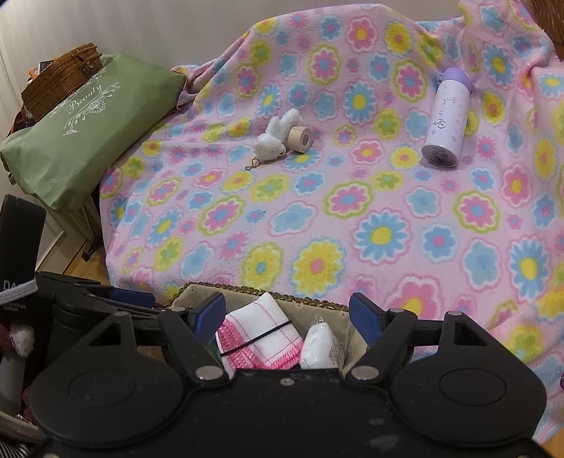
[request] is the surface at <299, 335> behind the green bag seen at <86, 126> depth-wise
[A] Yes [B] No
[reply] [B]
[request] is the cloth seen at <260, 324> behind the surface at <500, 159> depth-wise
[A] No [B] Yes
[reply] [A]
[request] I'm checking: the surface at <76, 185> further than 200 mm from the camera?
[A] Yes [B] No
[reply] [A]
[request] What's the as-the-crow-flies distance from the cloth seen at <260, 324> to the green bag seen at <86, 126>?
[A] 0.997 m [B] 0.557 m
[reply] [B]
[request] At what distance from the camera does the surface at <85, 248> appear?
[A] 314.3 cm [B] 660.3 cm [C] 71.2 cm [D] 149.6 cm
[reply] [D]
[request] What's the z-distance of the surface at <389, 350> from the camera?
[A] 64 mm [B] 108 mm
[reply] [A]
